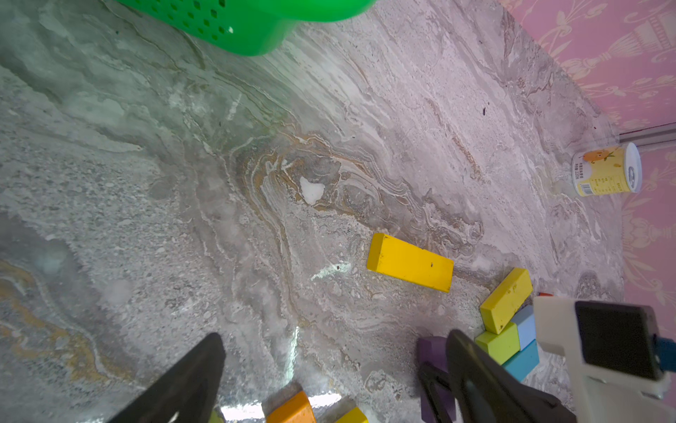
| the long yellow block at pixel x=398, y=259 real width | 3 centimeters |
| nearest to cam (the green basket|the small yellow can) | the green basket |
| lens-to-long yellow block at pixel x=398, y=259 distance | 20 centimeters |
